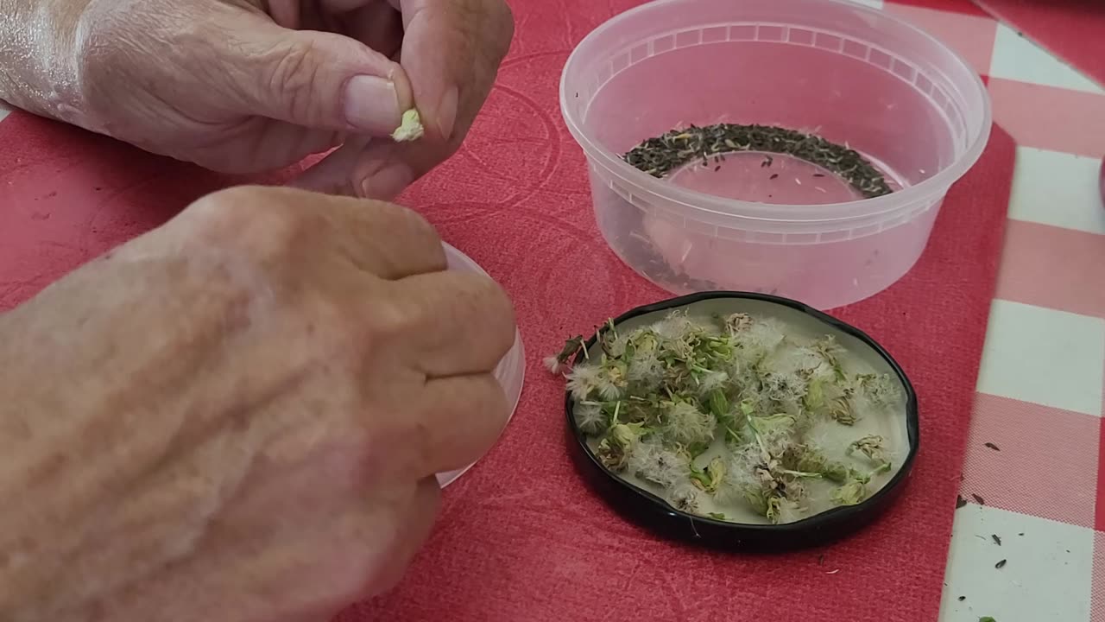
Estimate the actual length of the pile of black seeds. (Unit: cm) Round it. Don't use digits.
eight centimetres

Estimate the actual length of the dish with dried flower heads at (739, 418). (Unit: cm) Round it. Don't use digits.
eight centimetres

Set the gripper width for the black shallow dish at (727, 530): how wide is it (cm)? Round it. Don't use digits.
eight centimetres

